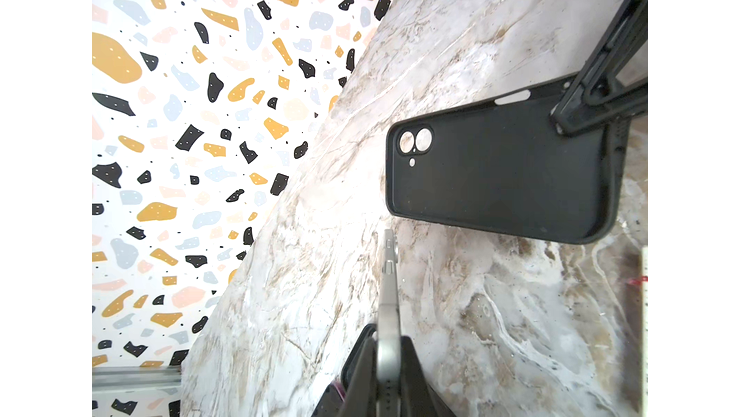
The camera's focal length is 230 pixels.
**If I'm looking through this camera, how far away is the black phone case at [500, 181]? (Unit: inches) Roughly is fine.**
5 in

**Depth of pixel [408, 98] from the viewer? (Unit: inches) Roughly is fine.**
15 in

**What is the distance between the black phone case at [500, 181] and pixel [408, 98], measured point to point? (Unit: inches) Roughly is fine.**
12 in

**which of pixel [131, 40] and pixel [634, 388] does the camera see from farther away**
pixel [131, 40]

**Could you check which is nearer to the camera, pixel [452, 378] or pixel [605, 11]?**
pixel [452, 378]

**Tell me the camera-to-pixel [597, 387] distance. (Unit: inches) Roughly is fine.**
5 in

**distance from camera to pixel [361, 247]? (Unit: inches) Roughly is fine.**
13 in

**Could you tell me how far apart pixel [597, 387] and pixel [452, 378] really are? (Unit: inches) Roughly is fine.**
4 in

